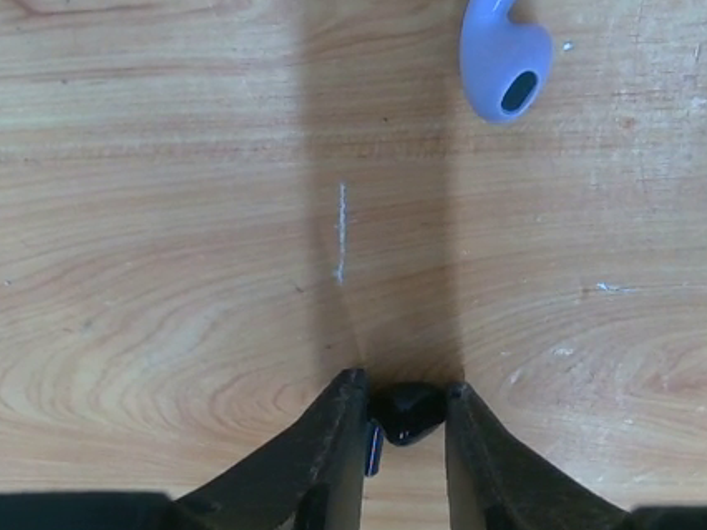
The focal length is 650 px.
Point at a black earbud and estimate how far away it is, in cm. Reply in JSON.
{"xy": [407, 411], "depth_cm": 14.7}
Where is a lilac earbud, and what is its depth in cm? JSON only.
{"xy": [505, 29], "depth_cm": 9.6}
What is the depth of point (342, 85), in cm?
10.9
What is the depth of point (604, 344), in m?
0.141
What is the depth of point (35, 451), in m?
0.170
